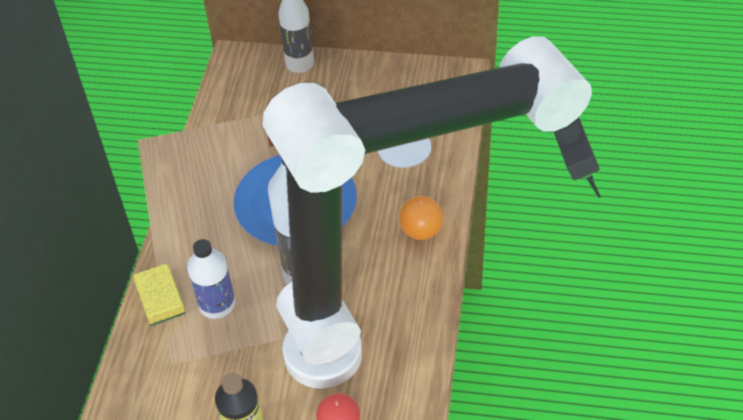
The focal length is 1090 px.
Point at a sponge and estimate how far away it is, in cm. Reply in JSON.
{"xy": [159, 294], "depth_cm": 188.6}
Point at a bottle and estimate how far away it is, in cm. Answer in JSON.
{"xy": [210, 280], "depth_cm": 180.2}
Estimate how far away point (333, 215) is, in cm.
151.6
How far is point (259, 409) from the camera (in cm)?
169.6
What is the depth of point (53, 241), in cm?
246.6
